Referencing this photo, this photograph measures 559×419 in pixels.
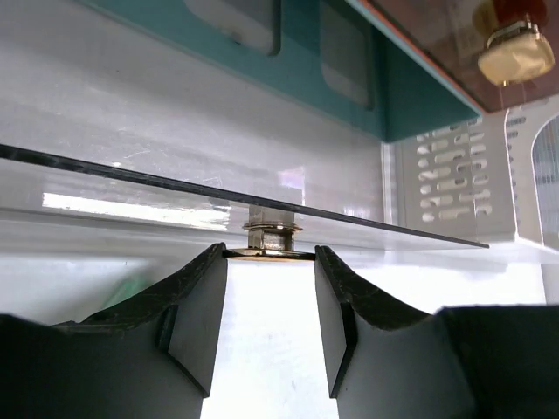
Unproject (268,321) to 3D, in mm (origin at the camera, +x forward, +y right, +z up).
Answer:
(192, -8, -60)

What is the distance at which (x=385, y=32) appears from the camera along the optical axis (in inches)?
5.91

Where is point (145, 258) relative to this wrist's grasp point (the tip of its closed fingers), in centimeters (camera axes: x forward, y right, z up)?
(0.1, -5.5, -0.3)

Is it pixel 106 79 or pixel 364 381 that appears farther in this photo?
pixel 106 79

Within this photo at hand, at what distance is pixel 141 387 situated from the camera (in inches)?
2.54

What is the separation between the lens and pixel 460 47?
160 millimetres

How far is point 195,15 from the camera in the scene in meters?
0.180

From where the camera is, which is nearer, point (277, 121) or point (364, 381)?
point (364, 381)

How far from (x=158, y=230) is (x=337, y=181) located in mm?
141

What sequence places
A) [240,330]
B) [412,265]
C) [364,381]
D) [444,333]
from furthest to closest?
[412,265] > [240,330] > [364,381] > [444,333]

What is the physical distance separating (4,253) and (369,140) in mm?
255

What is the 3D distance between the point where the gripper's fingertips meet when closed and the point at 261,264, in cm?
4.6

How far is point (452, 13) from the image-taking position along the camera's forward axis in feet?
0.457

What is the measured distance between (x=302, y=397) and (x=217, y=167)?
5.62 inches

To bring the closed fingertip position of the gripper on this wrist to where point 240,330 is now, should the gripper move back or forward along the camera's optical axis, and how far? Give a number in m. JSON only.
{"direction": "forward", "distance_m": 0.029}

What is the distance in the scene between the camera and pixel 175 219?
0.521 feet

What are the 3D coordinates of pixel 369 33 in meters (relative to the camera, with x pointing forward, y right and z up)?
(0.300, 0.078, 0.160)

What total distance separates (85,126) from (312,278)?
0.151 meters

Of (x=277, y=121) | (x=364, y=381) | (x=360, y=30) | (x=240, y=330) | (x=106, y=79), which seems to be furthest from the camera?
(x=360, y=30)

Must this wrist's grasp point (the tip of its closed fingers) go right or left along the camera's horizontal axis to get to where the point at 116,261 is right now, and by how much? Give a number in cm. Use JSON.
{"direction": "left", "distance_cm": 6.3}

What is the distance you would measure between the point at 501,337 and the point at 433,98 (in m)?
0.273

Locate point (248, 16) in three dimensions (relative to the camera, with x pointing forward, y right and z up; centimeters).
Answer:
(20.5, -2.0, 12.0)

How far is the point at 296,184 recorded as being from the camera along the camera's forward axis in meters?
0.223

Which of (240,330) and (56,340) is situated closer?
(56,340)

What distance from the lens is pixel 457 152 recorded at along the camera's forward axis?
0.279 meters

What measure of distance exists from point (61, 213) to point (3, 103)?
0.144ft

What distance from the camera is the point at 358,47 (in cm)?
28.4
